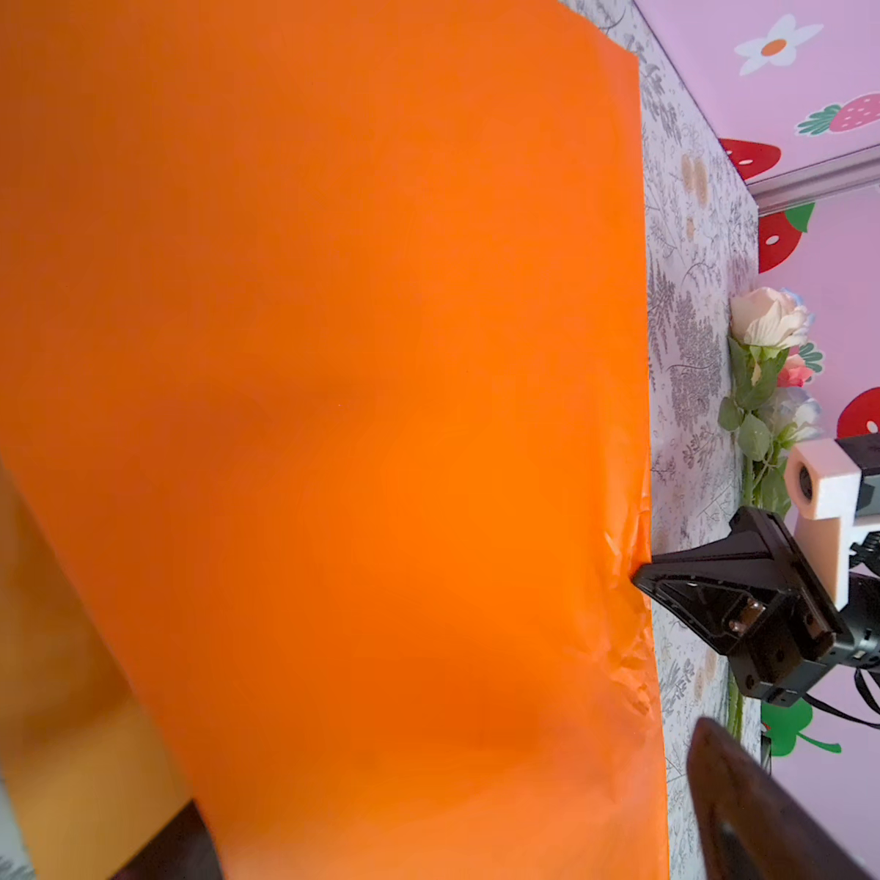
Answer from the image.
The gripper's remaining advance to be level with the crinkled orange wrapping paper at [268, 236] is 6.4cm.
Seen from the wrist camera, the crinkled orange wrapping paper at [268, 236] is offset from the fingertips by 5.2cm left.
